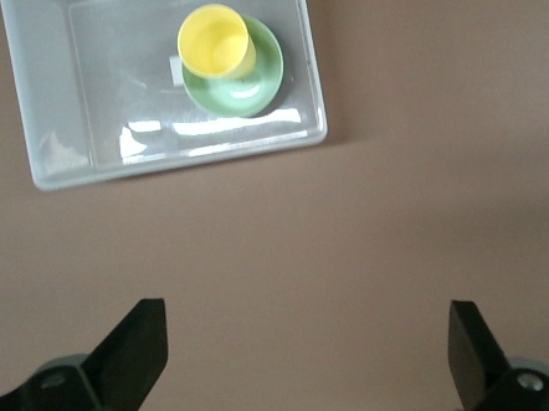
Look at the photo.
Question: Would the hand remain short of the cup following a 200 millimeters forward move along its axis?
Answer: Yep.

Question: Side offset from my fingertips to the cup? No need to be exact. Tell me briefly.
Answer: I'd say 127 millimeters left.

